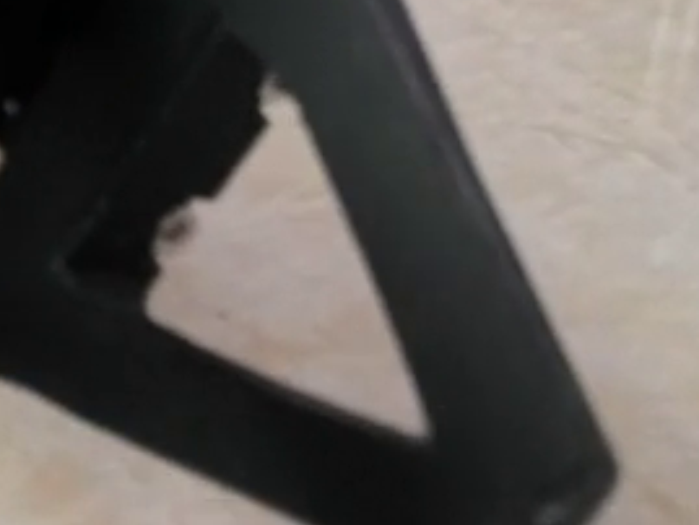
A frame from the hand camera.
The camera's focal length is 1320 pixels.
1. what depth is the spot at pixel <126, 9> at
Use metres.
0.135
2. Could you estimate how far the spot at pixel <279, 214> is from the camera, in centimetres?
56.5
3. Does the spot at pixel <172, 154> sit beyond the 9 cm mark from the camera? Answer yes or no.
yes
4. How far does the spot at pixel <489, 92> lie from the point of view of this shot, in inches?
25.7
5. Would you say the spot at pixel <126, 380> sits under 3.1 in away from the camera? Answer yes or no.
no
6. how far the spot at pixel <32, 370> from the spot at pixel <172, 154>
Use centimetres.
2.7
